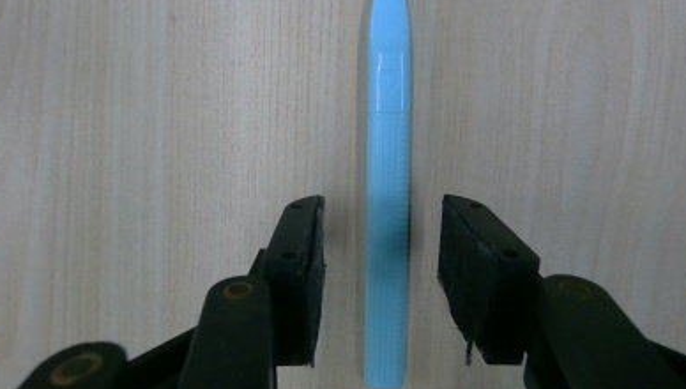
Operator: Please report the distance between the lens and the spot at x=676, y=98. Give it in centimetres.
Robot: 11.3
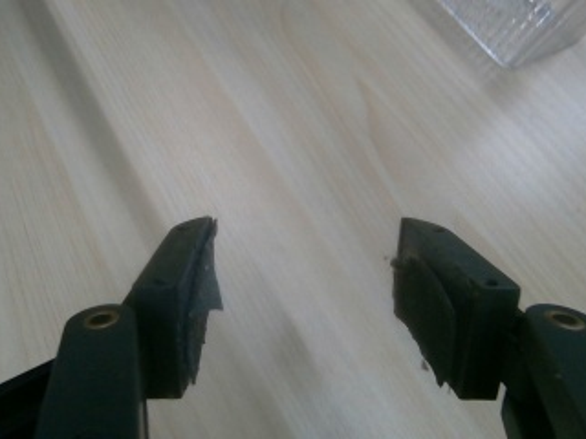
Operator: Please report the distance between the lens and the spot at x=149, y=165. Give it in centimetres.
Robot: 16.5
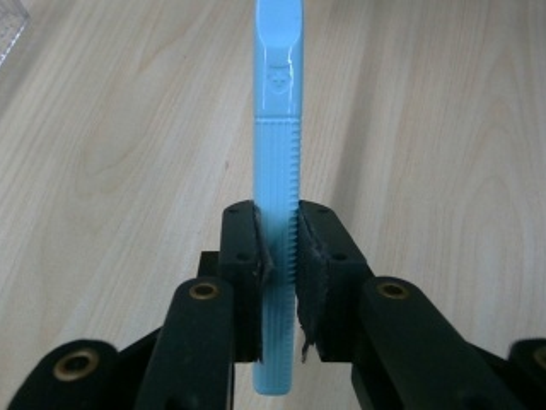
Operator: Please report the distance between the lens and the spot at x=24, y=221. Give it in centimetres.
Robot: 17.9
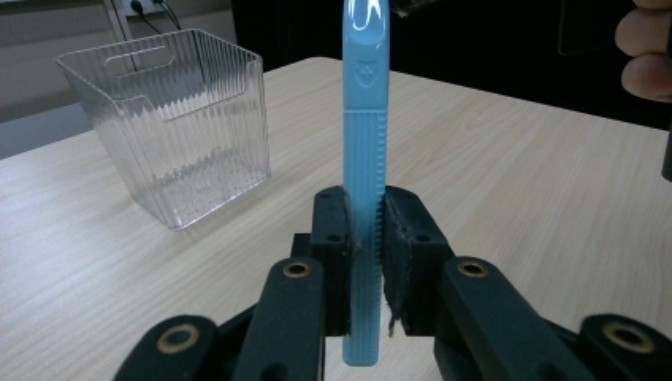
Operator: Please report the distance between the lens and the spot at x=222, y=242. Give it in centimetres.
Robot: 24.7
